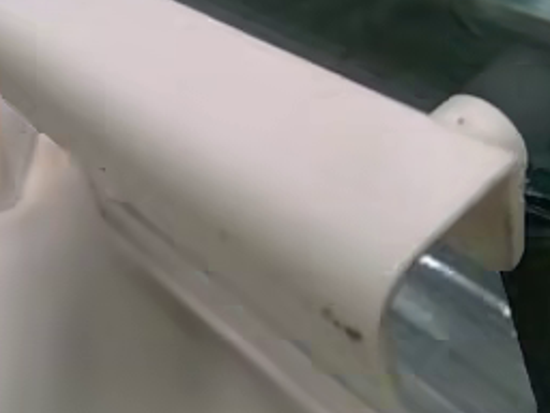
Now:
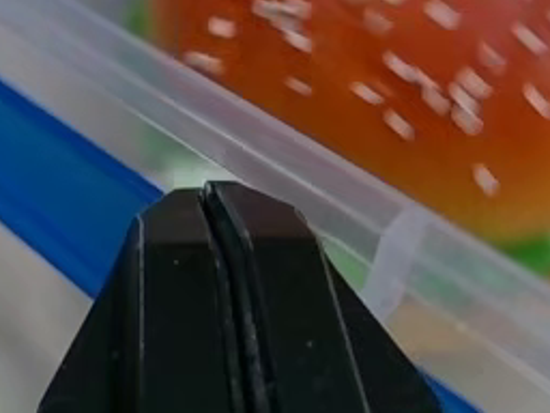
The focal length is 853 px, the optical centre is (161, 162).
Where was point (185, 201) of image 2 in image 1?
on the gripper
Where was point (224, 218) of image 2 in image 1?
on the gripper
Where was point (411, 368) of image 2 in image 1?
on the gripper
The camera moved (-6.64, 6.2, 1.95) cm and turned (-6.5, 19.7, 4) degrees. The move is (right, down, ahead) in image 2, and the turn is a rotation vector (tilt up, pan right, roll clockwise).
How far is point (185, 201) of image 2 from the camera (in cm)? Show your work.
Match in image 1: it moves with the camera, so can't triangulate
Depth ≈ 8.8 cm
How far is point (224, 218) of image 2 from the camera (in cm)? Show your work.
Match in image 1: it moves with the camera, so can't triangulate
Depth ≈ 8.2 cm
